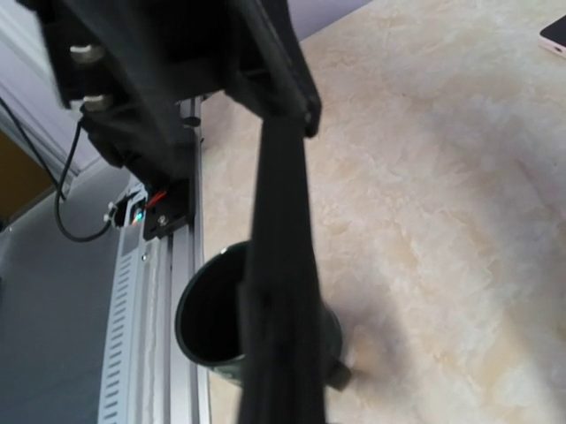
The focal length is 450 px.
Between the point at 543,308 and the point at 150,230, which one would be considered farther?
the point at 150,230

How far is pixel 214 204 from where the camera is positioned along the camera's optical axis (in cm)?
50.5

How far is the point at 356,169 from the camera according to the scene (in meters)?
0.42

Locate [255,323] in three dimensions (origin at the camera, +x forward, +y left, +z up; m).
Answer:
(0.064, 0.003, -0.016)

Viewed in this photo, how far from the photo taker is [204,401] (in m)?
0.34

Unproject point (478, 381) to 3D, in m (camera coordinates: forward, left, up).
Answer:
(0.247, -0.120, -0.101)

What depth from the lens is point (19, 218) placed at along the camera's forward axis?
83.4 centimetres

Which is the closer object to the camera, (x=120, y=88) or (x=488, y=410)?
(x=120, y=88)

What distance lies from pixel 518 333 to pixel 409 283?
86mm

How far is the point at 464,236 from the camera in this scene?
314 millimetres

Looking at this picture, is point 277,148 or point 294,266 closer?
point 294,266

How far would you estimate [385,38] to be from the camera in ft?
1.78

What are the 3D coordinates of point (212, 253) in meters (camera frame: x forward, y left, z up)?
(0.452, 0.067, -0.041)

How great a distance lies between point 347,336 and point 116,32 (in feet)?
0.84

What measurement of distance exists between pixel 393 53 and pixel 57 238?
0.56 metres

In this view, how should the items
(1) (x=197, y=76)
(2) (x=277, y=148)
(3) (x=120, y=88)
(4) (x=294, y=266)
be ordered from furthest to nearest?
1. (1) (x=197, y=76)
2. (3) (x=120, y=88)
3. (2) (x=277, y=148)
4. (4) (x=294, y=266)

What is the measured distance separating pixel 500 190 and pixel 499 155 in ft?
0.12

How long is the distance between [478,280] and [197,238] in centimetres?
29.4

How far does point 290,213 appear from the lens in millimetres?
87

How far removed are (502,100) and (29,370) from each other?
0.59 meters

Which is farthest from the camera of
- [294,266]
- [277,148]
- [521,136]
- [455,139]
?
[455,139]

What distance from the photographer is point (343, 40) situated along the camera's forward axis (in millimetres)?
595

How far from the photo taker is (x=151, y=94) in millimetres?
122
